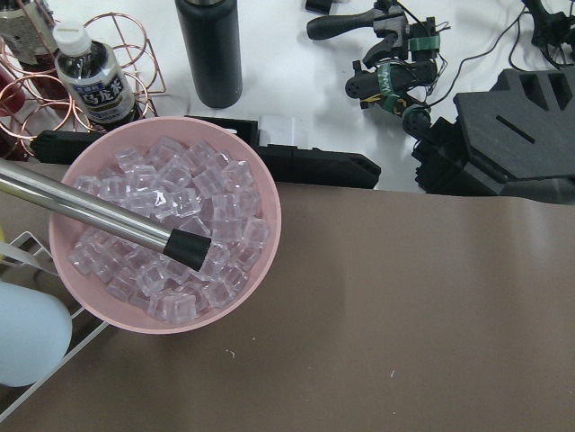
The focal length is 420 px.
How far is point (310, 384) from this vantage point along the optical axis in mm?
431

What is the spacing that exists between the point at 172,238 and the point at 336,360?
0.735 feet

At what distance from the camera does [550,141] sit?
0.523 metres

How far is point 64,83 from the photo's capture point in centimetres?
44.0

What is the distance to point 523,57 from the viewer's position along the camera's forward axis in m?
0.728

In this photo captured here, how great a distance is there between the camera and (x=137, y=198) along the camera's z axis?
1.265 feet

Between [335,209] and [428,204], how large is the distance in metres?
0.114

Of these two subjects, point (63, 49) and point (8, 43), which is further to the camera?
point (8, 43)

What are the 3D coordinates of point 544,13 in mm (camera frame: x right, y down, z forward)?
(443, -355, 718)

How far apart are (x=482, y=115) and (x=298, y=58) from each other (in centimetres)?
30.0

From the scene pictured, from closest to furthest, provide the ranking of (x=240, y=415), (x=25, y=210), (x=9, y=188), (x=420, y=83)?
(x=9, y=188), (x=240, y=415), (x=25, y=210), (x=420, y=83)

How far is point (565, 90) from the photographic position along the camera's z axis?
56.6cm

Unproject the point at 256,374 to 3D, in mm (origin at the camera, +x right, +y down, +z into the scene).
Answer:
(-32, 160, 429)

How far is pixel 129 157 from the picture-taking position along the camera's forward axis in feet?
1.311

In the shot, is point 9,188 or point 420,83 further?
point 420,83

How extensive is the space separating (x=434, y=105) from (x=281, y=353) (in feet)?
1.533

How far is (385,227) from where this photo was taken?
48.9 cm

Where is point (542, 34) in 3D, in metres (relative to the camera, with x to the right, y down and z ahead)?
(0.446, -0.322, 0.729)

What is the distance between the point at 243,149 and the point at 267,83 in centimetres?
29.2

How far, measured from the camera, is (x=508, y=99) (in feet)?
1.761

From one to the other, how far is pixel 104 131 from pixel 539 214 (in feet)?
1.803

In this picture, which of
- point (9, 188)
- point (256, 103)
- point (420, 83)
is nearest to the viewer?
point (9, 188)
